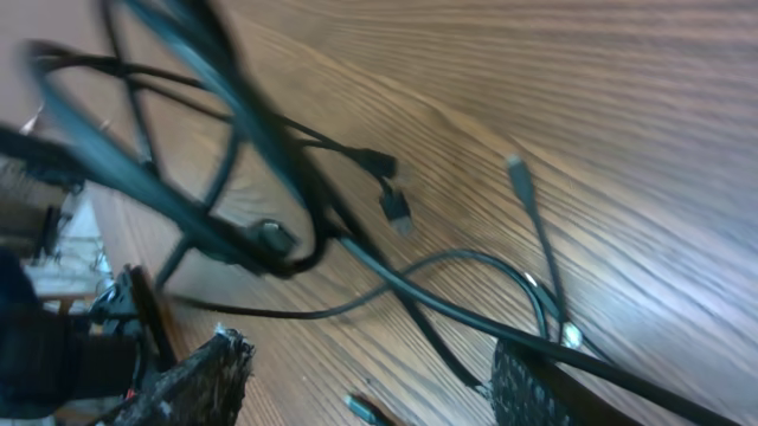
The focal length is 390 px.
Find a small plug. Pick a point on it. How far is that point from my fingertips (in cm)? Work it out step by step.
Where the fingertips would meet: at (374, 352), depth ≈ 9.5 cm
Small plug: at (393, 201), depth ≈ 30.7 cm
Ahead = object depth - fingertip depth = 30.7 - 9.5 = 21.2 cm
Right of the fingertips ≈ 1.5 cm
Down from the fingertips ≈ -4.2 cm
Straight-line distance = √(ahead² + right² + down²) = √(21.2² + 1.5² + (-4.2)²) = 21.7 cm
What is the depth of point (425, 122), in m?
0.31
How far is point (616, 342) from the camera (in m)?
0.20
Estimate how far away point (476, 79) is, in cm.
29.5
